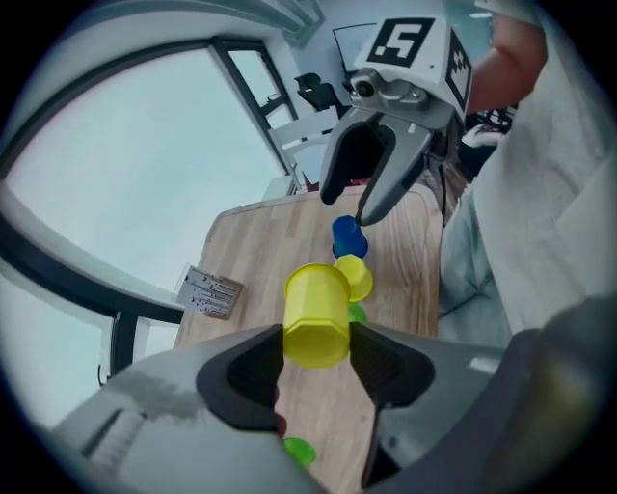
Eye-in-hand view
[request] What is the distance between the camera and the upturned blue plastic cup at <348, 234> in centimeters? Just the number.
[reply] 22.8
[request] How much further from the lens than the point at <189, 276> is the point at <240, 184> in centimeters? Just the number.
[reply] 77.5
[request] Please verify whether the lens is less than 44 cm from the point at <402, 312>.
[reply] Yes
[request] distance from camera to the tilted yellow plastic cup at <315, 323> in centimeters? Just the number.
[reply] 8.3
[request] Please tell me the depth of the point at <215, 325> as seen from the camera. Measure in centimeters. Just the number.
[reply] 32.9
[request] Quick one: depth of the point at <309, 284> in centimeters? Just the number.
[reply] 11.1
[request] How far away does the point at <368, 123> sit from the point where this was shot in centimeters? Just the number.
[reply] 10.6
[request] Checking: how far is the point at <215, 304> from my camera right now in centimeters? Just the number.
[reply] 30.0
